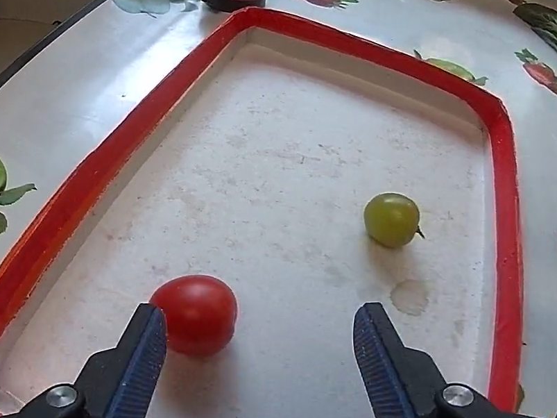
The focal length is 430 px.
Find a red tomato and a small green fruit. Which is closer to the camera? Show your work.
Red tomato: pixel (198, 314), depth: about 14.7 cm
Small green fruit: pixel (391, 219), depth: about 19.5 cm
Depths: 14.7 < 19.5
Closer: red tomato
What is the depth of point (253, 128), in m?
0.250
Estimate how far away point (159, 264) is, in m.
0.187
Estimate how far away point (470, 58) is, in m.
0.364
